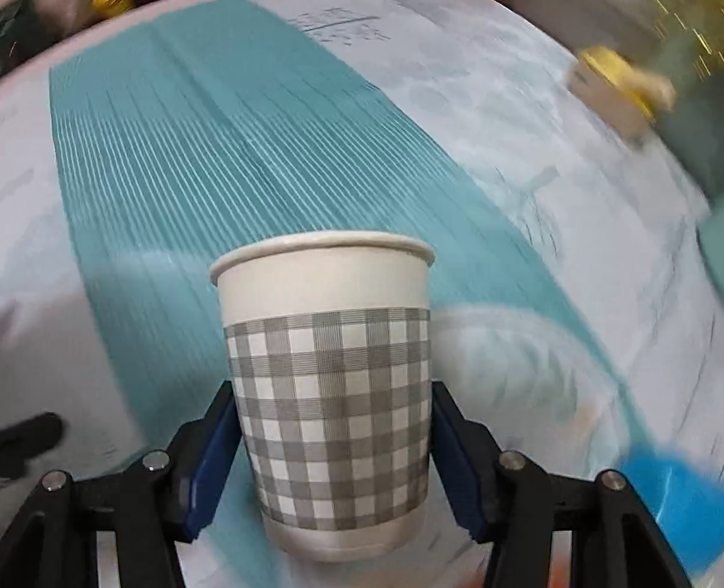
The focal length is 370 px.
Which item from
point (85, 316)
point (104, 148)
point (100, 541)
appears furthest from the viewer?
point (104, 148)

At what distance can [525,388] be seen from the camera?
0.556 feet

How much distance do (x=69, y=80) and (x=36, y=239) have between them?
0.592 feet

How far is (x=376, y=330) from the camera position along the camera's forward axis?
0.088m

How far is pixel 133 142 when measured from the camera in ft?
0.616

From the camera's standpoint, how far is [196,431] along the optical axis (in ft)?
0.288

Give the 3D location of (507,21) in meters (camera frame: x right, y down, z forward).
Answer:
(0.207, -0.367, 0.369)

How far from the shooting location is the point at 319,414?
0.279ft

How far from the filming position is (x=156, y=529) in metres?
0.052

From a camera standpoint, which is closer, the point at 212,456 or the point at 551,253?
the point at 212,456

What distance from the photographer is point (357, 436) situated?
8.6cm

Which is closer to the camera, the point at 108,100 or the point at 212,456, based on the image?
the point at 212,456

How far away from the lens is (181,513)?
0.062 meters

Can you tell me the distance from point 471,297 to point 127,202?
195 millimetres

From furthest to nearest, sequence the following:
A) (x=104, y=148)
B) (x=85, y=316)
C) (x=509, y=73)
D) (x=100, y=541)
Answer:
1. (x=509, y=73)
2. (x=104, y=148)
3. (x=85, y=316)
4. (x=100, y=541)

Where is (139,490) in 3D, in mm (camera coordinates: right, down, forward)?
(-48, 44, 62)

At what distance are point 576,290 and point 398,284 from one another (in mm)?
164

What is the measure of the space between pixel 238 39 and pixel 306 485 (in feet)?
1.072

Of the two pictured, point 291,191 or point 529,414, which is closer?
point 529,414

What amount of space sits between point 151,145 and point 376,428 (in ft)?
0.690

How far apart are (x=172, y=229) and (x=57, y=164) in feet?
0.389

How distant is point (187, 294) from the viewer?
0.158m

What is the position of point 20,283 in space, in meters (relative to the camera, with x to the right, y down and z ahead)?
(-0.190, -0.006, 0.139)
